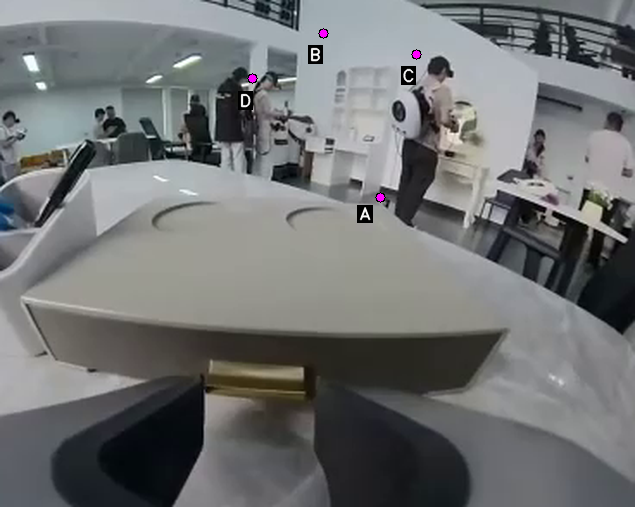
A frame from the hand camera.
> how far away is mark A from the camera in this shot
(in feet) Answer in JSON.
{"value_ft": 12.1}
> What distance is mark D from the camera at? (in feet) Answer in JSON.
{"value_ft": 12.2}
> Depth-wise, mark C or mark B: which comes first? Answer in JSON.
{"value": "mark C"}
